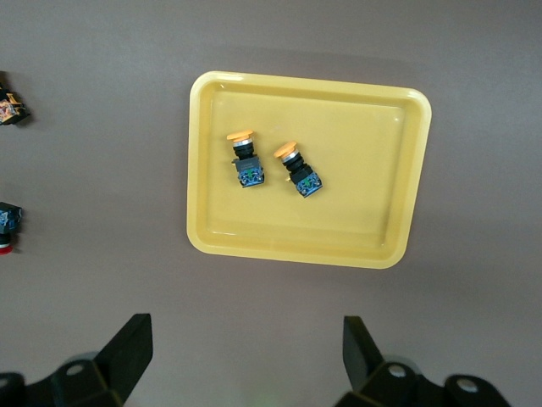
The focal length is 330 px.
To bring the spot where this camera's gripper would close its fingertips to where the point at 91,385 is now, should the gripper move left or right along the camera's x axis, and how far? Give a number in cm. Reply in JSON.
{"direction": "left", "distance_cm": 4.5}

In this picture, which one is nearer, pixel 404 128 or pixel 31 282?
pixel 404 128

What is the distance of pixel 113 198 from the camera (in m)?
0.52

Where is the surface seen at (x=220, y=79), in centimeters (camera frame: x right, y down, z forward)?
(-7.1, -16.9, 44.1)

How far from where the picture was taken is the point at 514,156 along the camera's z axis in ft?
1.57

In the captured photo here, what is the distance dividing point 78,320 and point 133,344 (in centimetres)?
54.5

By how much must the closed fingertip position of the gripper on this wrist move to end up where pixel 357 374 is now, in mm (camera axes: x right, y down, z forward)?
(43, 4, -40)

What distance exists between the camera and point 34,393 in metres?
0.10

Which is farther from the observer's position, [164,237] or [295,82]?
[164,237]

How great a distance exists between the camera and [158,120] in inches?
19.07

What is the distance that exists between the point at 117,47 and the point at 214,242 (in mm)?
314

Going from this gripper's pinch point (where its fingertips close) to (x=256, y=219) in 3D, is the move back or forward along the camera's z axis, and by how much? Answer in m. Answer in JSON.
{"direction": "forward", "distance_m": 0.351}

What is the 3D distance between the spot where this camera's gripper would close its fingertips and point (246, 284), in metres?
0.39

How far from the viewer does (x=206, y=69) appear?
0.47m

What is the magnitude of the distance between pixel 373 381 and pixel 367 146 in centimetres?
42.1

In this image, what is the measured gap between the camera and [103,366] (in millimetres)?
113

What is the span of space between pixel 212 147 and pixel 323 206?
0.19 meters

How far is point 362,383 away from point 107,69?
20.31 inches

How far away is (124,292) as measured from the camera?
21.77 inches

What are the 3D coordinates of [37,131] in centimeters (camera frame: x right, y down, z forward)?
(-35.8, -11.2, 49.3)

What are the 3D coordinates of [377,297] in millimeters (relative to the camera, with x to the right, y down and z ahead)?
(172, 152, 538)

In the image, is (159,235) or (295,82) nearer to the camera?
(295,82)

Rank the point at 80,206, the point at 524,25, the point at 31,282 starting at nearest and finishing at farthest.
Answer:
the point at 524,25, the point at 80,206, the point at 31,282

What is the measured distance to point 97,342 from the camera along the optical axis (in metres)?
0.58

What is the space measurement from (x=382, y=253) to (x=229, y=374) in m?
0.34

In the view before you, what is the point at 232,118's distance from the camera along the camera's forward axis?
0.48 m

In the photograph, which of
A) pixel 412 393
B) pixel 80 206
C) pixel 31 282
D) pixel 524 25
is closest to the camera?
pixel 412 393
